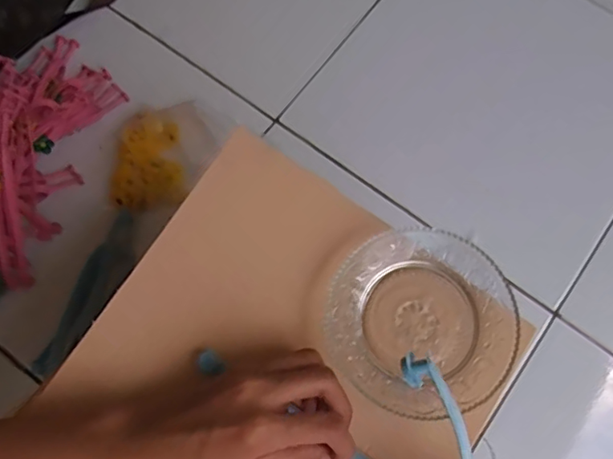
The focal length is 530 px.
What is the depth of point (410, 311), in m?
0.323
